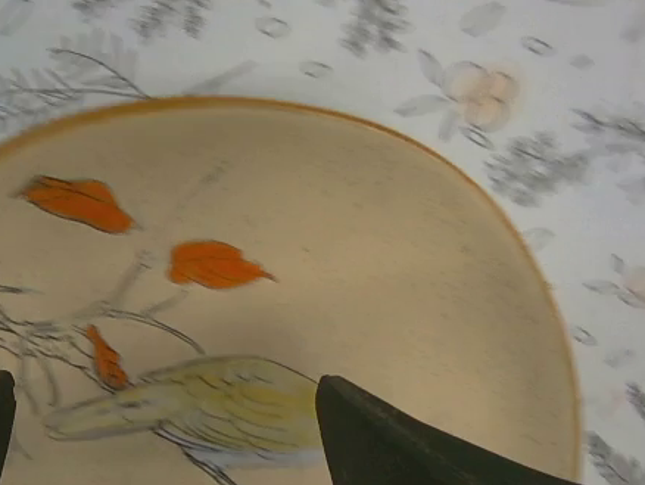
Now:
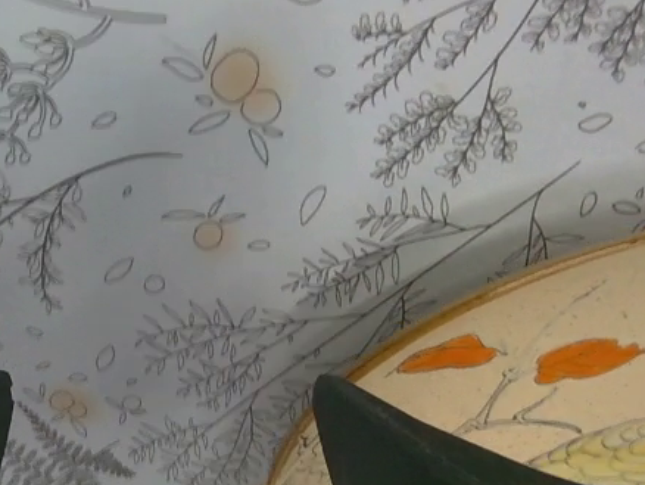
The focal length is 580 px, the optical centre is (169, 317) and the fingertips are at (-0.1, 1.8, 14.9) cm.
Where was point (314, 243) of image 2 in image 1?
[7, 60]
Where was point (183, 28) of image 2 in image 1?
out of view
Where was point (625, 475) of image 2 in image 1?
[234, 420]
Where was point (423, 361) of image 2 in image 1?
[54, 198]
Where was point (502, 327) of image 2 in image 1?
[136, 189]
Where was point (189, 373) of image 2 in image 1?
out of view
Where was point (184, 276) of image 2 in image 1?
out of view
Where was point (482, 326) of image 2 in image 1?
[115, 177]
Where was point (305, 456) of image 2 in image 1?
out of view
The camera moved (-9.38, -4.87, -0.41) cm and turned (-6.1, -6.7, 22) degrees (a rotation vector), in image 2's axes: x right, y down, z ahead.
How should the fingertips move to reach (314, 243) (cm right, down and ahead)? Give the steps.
Same point in image 1: (7, 60)
Lens distortion: small
Without the rotation = (7, 60) rotated by (6.1, 6.7, -22) degrees = (-26, 64)
Parallax in x = -26 - 314 = -340 px
Pixels from centre = -26 - 169 = -195 px
Depth = (focal length * move right - pixels from centre * move ahead) / parallax = (580 * (-9.38) - (-195) * (-0.41)) / (-340) = (-5440.4 - 79.95) / (-340) = -5520.35 / (-340) = 16.2 cm
Right of the camera = (x - centre x) * depth / focal length = (314 - 169) * 16.2 / 580 = 4.0 cm
Down from the camera = (y - centre y) * depth / focal length = (243 - 317) * 16.2 / 580 = -2.1 cm
From the fingertips = (right, down, depth) - fingertips = (4.0, -2.1, 16.2) - (-0.1, 1.8, 14.9) = (4.1, -3.9, 1.3) cm
Would the fingertips close on that exact spot? no
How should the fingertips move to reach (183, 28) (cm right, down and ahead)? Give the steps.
Same point in image 1: out of view, so can't triangulate
Depth ~ 13.9 cm
Right of the camera = (x - centre x) * depth / focal length = (183 - 169) * 13.9 / 580 = 0.3 cm
Down from the camera = (y - centre y) * depth / focal length = (28 - 317) * 13.9 / 580 = -6.9 cm
From the fingertips = (right, down, depth) - fingertips = (0.3, -6.9, 13.9) - (-0.1, 1.8, 14.9) = (0.4, -8.7, -1.0) cm
Would the fingertips close on that exact spot? no
